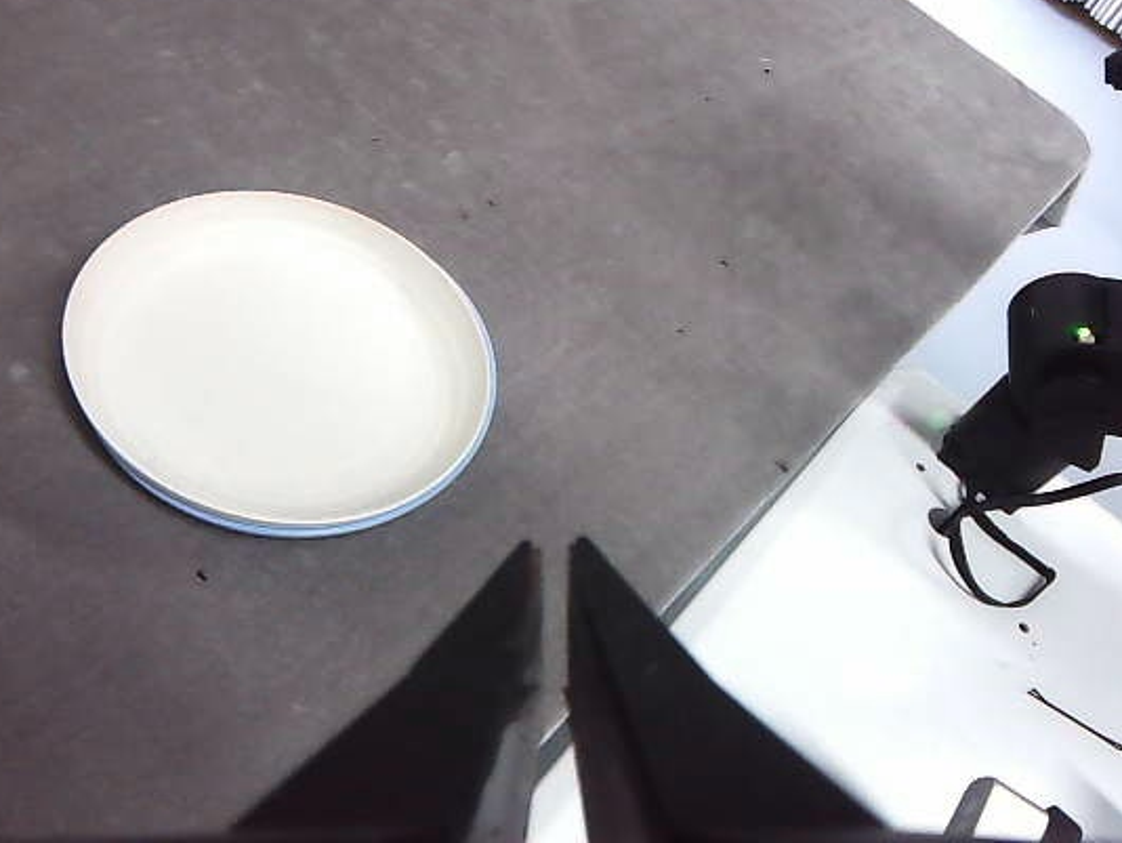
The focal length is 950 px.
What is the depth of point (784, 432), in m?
0.576
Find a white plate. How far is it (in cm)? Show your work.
Pixel: (269, 356)
Endpoints: (64, 364), (494, 364)
Span in pixels = 494 - 64 = 430 px
Real span ≈ 20.9 cm
Depth = focal length · real span / span in pixels = 950 · 20.9 / 430 = 46.2 cm
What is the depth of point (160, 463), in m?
0.437
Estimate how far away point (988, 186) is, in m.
0.824
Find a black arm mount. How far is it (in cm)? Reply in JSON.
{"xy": [1074, 394], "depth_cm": 50.3}
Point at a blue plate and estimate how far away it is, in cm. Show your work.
Pixel: (412, 499)
Endpoints: (64, 364), (494, 364)
Span in pixels = 494 - 64 = 430 px
Real span ≈ 20.9 cm
Depth = focal length · real span / span in pixels = 950 · 20.9 / 430 = 46.2 cm
